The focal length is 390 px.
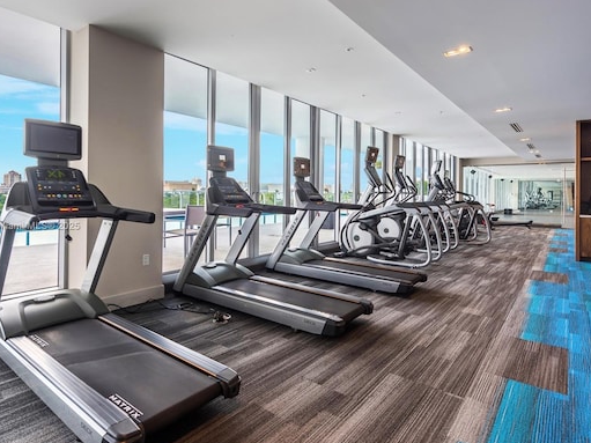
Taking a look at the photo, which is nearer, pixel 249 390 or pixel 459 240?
pixel 249 390

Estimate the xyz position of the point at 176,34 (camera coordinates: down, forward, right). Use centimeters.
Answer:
(-192, 402, -122)

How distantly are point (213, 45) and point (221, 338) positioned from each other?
3147 millimetres

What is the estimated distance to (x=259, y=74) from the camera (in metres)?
5.36

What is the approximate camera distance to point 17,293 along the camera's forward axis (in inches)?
166

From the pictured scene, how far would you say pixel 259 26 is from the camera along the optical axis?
12.6 feet

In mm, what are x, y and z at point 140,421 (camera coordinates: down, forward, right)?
(901, 1744, -697)

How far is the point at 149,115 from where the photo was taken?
4349 millimetres

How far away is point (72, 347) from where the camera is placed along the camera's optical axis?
8.24 feet

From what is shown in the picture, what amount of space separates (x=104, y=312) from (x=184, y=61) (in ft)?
11.3

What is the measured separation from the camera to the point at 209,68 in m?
5.22

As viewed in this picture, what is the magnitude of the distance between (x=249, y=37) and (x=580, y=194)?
635 cm

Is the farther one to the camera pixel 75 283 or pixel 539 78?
pixel 539 78

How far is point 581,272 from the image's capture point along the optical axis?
5908 mm

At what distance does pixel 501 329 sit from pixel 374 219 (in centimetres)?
371

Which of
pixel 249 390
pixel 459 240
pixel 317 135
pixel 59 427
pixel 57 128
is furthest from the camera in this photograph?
pixel 459 240

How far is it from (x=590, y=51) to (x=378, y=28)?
2.45m

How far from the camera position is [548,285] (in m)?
5.12

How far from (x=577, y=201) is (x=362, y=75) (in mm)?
4609

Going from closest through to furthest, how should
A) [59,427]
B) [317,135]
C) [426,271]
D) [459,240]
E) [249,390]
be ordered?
[59,427]
[249,390]
[426,271]
[317,135]
[459,240]

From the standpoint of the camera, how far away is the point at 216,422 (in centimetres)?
204

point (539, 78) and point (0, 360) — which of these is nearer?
point (0, 360)

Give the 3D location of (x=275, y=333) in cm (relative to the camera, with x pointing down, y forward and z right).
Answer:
(97, 334, -17)
